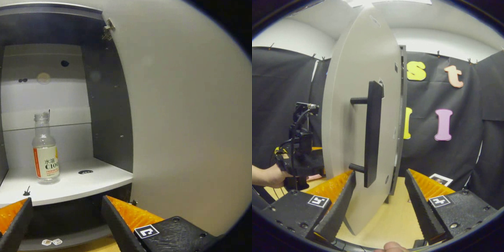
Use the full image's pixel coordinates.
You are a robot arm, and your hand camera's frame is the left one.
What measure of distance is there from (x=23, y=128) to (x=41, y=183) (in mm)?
287

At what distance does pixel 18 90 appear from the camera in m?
0.445

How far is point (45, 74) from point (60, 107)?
203 mm

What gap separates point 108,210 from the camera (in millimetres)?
114

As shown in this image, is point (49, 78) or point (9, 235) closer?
point (9, 235)

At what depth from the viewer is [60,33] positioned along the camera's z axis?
481mm

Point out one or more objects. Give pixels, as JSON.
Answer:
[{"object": "white shelf", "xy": [71, 184]}, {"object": "pale door", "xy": [184, 110]}, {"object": "clear bottle", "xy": [45, 152]}]

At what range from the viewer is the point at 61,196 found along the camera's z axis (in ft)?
0.934

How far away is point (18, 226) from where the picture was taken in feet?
0.180

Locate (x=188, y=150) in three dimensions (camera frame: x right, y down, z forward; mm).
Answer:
(157, 57, 309)

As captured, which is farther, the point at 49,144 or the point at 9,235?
the point at 49,144

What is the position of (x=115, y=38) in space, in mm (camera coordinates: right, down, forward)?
(4, -362, 422)

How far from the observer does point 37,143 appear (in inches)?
12.80

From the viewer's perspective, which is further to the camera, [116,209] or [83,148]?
[83,148]

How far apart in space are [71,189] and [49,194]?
67mm

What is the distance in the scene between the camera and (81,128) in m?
0.635

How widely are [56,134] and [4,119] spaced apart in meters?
0.247

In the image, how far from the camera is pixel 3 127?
0.397 metres
